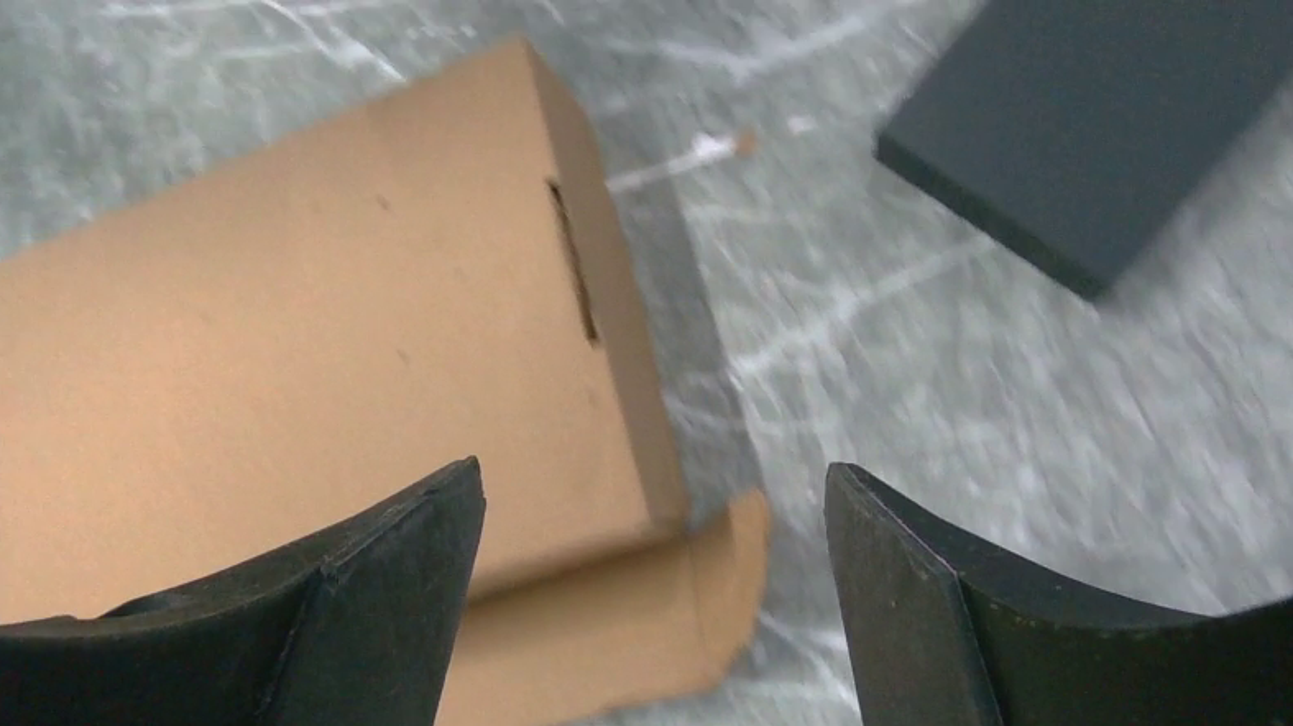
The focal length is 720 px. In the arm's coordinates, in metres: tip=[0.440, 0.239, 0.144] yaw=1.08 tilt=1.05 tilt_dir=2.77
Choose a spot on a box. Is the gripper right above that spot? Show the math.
Box: pixel (352, 316)
Going straight down, the gripper lands at: (741, 494)
Gap right in the image ≈ -0.128 m
Gap up in the image ≈ 0.062 m
Image right, in the arm's axes = (cos(yaw), sin(yaw)) = (cos(1.08), sin(1.08)) = (0.471, 0.882)
Image up, in the arm's axes = (-sin(yaw), cos(yaw)) = (-0.882, 0.471)
Move = gap right × image right + gap up × image up = -0.128 × (0.471, 0.882) + 0.062 × (-0.882, 0.471) = (-0.115, -0.084) m
New position = tip + move = (0.440, 0.239) + (-0.115, -0.084) = (0.325, 0.155) m
Length of the move = √((-0.115)² + (-0.084)²) = 0.142 m
Lined up (within 0.02 m)? 0.142 ≥ 0.02, so no
